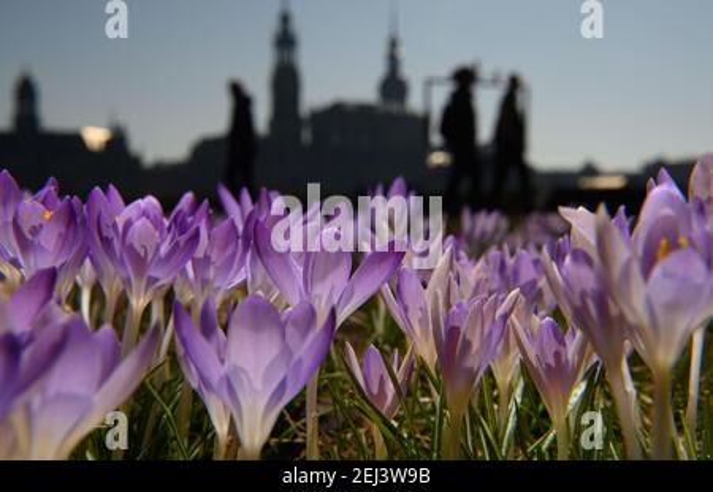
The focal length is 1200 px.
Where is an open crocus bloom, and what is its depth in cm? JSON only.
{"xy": [254, 361], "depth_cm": 43.2}
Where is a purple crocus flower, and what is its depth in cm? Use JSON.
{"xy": [596, 325], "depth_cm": 44.9}
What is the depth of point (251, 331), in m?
0.427
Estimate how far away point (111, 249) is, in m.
0.578
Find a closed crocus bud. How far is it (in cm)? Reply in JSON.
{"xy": [469, 353], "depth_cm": 50.2}
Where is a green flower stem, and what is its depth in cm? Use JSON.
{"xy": [694, 378], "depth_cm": 51.7}
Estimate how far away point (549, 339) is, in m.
0.532
